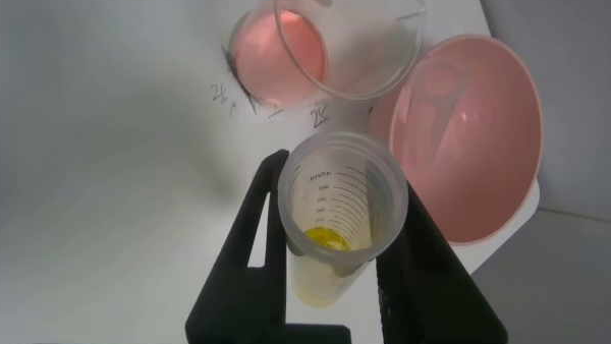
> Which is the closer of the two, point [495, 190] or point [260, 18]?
Point [260, 18]
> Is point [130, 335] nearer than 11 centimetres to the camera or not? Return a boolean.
False
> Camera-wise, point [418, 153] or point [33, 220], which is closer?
Point [33, 220]
